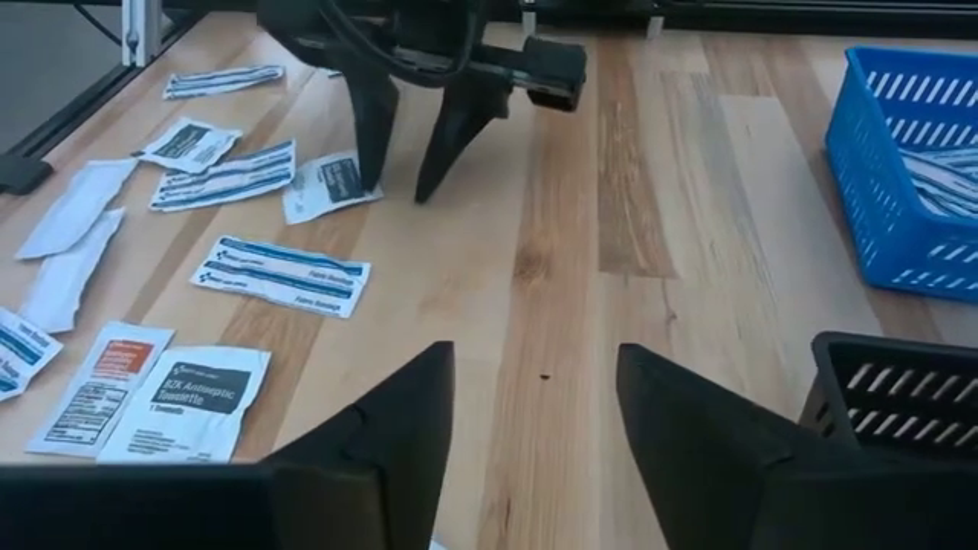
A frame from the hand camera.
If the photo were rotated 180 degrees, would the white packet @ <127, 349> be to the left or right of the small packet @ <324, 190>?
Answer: right
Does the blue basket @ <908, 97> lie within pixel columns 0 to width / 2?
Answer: no
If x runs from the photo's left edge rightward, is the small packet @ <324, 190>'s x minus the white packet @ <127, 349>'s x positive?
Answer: yes
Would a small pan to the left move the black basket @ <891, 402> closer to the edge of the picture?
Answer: yes
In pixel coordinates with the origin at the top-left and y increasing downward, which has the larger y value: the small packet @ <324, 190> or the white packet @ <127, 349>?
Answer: the white packet
